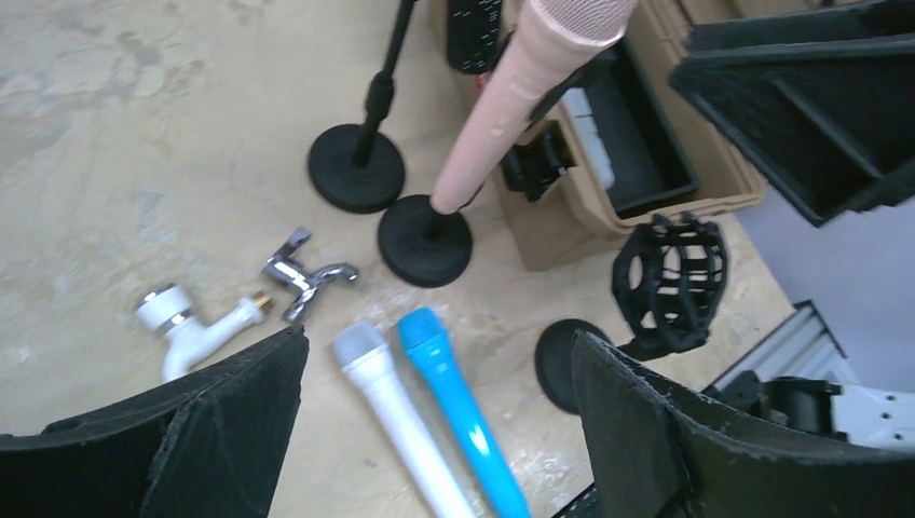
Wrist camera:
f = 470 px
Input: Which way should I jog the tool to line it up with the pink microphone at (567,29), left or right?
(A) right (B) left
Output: (A) right
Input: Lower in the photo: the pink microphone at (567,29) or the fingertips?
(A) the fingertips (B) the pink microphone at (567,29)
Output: (A) the fingertips
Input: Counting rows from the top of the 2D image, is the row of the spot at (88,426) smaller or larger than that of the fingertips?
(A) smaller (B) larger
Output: (B) larger
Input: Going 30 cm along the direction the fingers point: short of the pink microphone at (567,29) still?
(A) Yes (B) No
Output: (B) No
